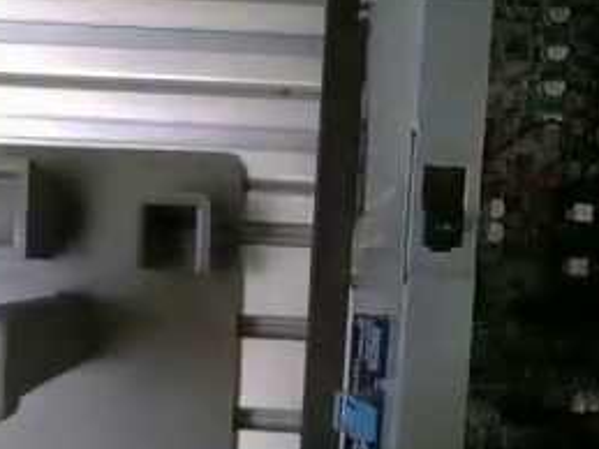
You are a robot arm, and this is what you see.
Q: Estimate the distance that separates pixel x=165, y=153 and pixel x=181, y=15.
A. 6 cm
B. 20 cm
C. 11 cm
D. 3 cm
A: A
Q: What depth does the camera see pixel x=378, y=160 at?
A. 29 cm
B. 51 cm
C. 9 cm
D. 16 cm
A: A
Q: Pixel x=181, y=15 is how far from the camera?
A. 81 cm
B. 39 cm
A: B
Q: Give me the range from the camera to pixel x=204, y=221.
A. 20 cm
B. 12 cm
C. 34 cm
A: C
